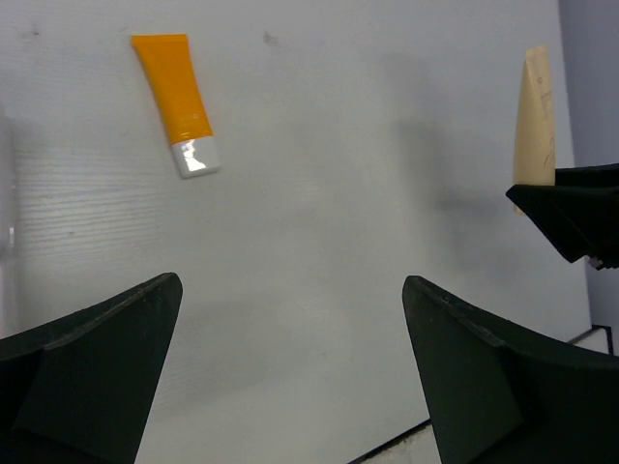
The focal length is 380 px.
left/right shift for the tube at column 164, row 53 (millimeters): left: 108
